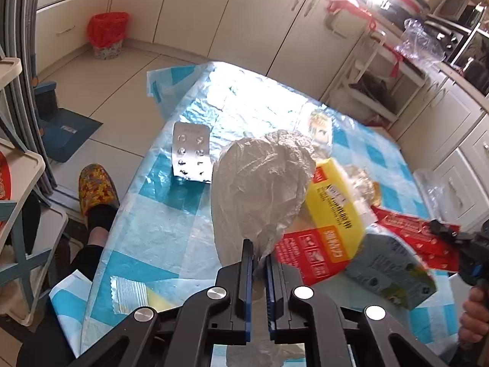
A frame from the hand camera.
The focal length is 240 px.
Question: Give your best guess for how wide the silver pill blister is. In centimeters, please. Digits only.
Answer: 4.2

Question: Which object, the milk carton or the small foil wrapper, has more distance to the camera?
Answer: milk carton

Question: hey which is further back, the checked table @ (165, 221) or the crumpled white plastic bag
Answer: checked table

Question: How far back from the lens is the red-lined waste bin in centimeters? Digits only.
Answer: 87.7

